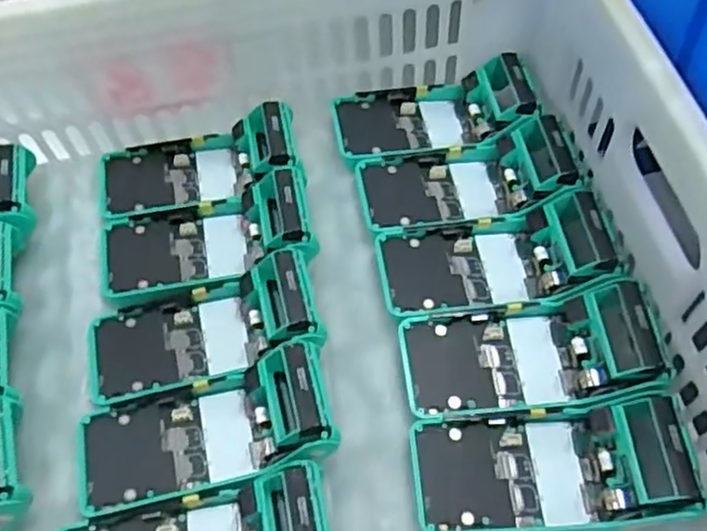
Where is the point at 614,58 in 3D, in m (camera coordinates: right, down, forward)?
(0.173, -0.137, 0.441)

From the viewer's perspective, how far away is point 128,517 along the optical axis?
1.403 feet

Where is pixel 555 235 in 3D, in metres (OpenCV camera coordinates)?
(0.150, -0.022, 0.495)

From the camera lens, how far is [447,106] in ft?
1.988

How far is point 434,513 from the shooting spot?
0.410 meters

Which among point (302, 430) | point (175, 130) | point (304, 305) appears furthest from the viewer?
point (175, 130)

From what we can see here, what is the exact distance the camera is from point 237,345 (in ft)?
1.670

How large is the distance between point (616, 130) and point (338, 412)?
10.83 inches

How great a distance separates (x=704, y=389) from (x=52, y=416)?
0.442 m

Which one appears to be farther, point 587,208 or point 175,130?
point 175,130

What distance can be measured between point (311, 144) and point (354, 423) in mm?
257

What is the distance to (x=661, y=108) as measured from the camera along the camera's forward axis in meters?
0.394

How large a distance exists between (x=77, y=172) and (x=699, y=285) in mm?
497

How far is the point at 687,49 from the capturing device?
17.65 inches

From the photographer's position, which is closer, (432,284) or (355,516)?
(355,516)

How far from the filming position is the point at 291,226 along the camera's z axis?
0.508 metres

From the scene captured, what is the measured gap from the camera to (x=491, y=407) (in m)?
0.452

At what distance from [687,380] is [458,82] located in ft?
1.047

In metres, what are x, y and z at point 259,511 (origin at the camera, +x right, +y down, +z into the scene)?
(-0.058, 0.150, 0.406)

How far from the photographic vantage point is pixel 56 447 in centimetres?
47.1

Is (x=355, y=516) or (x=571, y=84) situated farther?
(x=571, y=84)

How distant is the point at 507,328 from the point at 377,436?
0.122 meters

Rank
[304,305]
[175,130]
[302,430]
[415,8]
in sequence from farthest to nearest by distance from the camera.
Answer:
[175,130] > [415,8] > [304,305] > [302,430]
